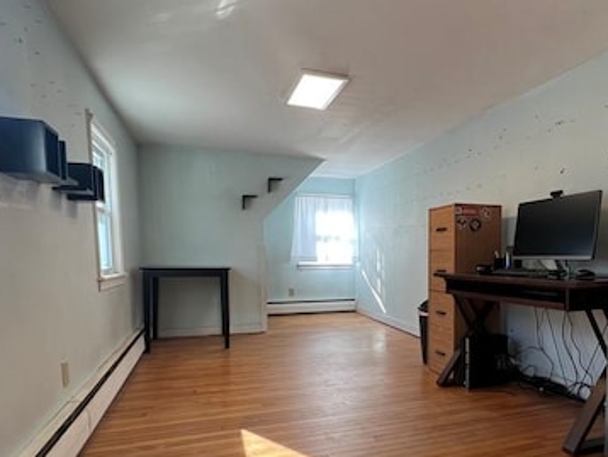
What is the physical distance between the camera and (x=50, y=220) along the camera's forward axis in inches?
91.7

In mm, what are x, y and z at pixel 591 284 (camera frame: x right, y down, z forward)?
(1402, 268, 1973)

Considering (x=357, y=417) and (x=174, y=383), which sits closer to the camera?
(x=357, y=417)

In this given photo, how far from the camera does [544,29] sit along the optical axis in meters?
2.36

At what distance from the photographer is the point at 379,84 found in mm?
3267

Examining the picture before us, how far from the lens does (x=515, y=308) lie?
10.6 ft

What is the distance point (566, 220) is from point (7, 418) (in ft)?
9.13

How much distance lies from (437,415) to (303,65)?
2.29 m

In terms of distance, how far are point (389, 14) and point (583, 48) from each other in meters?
1.19

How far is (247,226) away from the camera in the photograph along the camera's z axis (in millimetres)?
5690

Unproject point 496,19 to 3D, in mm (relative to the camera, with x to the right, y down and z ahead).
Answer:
(992, -1046, 2299)

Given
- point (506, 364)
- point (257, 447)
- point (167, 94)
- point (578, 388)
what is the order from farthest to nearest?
point (167, 94), point (506, 364), point (578, 388), point (257, 447)

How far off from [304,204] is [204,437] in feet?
16.5

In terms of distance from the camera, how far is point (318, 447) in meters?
2.12

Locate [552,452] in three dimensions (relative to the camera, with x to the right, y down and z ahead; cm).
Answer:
(117, 106, 185)

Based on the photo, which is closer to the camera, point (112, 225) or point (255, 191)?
point (112, 225)

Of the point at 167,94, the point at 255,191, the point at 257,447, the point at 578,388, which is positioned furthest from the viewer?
the point at 255,191

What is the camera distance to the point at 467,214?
3.24m

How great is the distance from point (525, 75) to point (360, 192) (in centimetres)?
414

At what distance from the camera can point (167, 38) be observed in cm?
281

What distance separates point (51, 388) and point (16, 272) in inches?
24.3

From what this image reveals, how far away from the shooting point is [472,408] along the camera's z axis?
8.26 feet

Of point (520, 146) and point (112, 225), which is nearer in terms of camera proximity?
point (520, 146)
